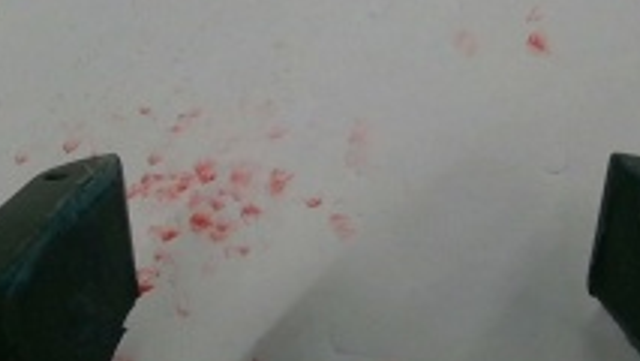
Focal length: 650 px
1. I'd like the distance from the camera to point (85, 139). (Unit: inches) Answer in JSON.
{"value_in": 5.9}
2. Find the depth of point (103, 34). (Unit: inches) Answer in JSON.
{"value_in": 6.5}
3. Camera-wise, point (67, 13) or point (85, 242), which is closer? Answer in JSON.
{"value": "point (85, 242)"}
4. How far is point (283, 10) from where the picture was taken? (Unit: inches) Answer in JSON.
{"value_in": 6.1}
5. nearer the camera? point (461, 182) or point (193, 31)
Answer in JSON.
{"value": "point (461, 182)"}
